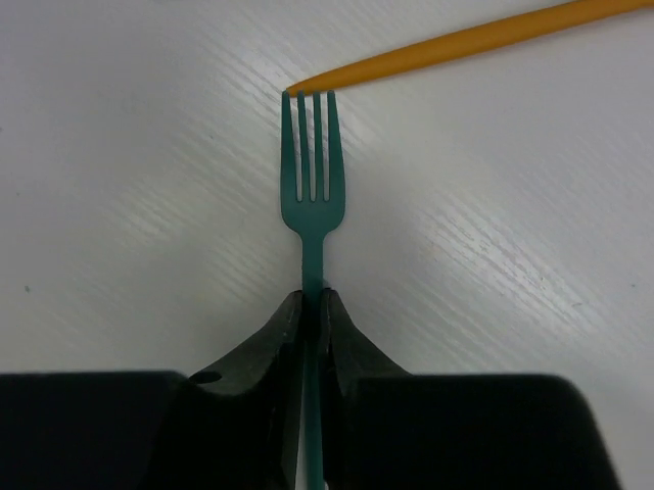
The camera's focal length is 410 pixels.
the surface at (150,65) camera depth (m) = 0.136
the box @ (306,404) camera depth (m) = Not in frame.
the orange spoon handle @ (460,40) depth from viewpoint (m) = 0.132
